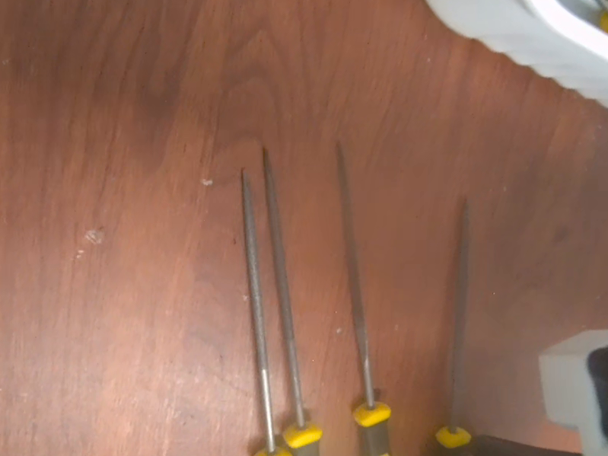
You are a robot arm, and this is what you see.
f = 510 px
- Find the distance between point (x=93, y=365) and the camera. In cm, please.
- 18.9 centimeters
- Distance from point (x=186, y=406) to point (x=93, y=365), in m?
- 0.042 meters
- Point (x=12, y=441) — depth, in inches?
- 7.1 inches
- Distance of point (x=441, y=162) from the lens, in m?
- 0.244 meters
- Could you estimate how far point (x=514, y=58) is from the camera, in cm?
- 24.4 centimeters
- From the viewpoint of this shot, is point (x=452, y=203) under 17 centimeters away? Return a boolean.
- False
